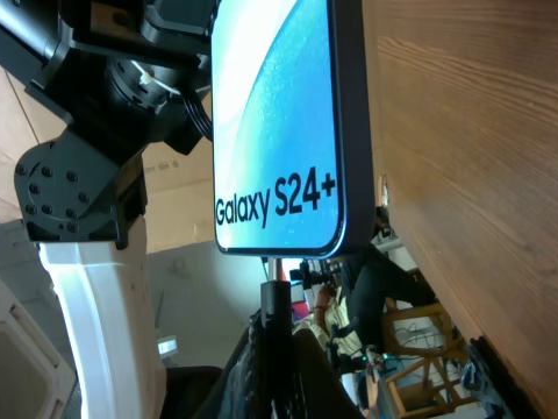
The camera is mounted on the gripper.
Question: Please tell me the depth of the surface at (546, 279) as seen from the camera. In centimeters, please.
Answer: 34.7

Question: What's the depth of the surface at (551, 220) in this frame (centimeters)?
Answer: 32.4

Question: Which one is closer to the lens, the surface at (148, 214) or the surface at (36, 213), in this image?
Answer: surface at (36, 213)

Question: Give the 3D distance separating the surface at (546, 279) and the surface at (324, 384). In centimeters, please.
Answer: 37.7

Question: How far is the surface at (137, 82) from where the picture was taken (centimeters)?
Answer: 19.9

Question: I'd like the distance from the camera to the surface at (199, 299). In centimeters, please.
Answer: 433.6

Question: How far away from the viewer does the surface at (324, 384) sit (centimeters)?
Answer: 6.4

